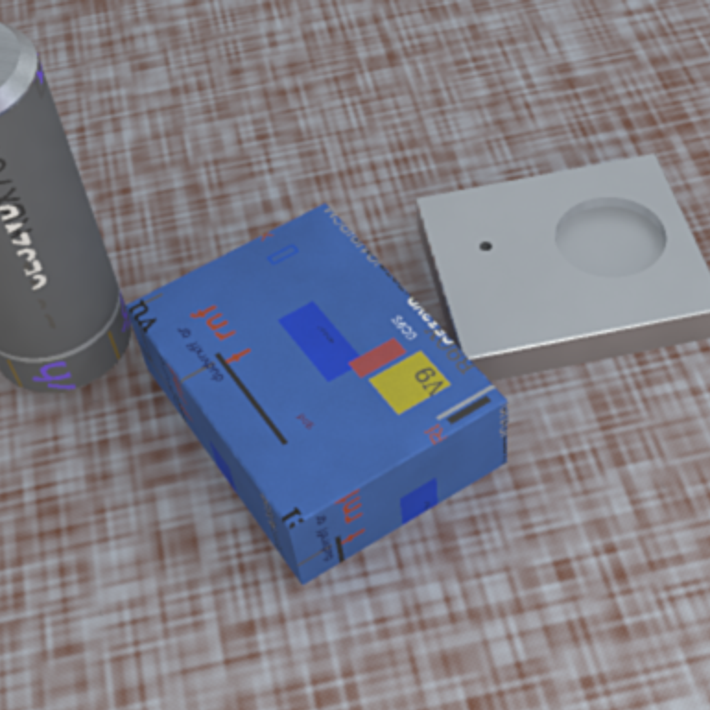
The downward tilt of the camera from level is 51 deg.
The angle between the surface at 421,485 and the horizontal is 90 deg.
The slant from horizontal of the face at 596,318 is 0 deg.
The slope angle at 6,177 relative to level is 90 deg.
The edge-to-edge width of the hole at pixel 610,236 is 4.2 centimeters.
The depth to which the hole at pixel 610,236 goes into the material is 0.5 centimeters.
